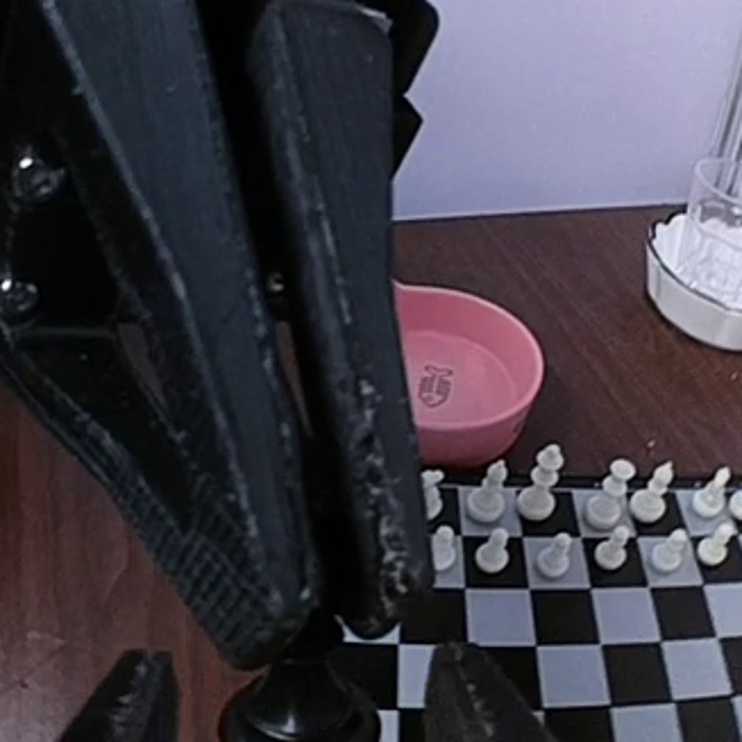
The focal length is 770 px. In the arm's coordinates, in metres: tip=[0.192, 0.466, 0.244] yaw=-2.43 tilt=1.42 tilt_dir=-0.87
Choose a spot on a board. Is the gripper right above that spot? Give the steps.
Board: at (695, 688)
Where the gripper would land: (302, 684)
Offset right in the image ≈ 0.188 m
Offset up in the image ≈ 0.088 m
Image right, in the arm's axes = (cos(yaw), sin(yaw)) = (cos(-2.43), sin(-2.43)) = (-0.757, -0.653)
Image up, in the arm's axes = (-sin(yaw), cos(yaw)) = (0.653, -0.757)
Move = offset right × image right + offset up × image up = 0.188 × (-0.757, -0.653) + 0.088 × (0.653, -0.757) = (-0.085, -0.189) m
New position = tip + move = (0.192, 0.466) + (-0.085, -0.189) = (0.107, 0.277) m
Length of the move = √((-0.085)² + (-0.189)²) = 0.207 m
Lined up (within 0.02 m)? 0.207 ≥ 0.02, so no
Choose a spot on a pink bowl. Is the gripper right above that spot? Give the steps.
Pink bowl: at (473, 359)
Where the gripper would land: (302, 684)
Offset right in the image ≈ 0.120 m
Offset up in the image ≈ 0.326 m
Image right, in the arm's axes = (cos(yaw), sin(yaw)) = (cos(-2.43), sin(-2.43)) = (-0.757, -0.653)
Image up, in the arm's axes = (-sin(yaw), cos(yaw)) = (0.653, -0.757)
Move = offset right × image right + offset up × image up = 0.120 × (-0.757, -0.653) + 0.326 × (0.653, -0.757) = (0.122, -0.325) m
New position = tip + move = (0.192, 0.466) + (0.122, -0.325) = (0.314, 0.141) m
Length of the move = √(0.122² + (-0.325)²) = 0.347 m
Lined up (within 0.02 m)? 0.347 ≥ 0.02, so no
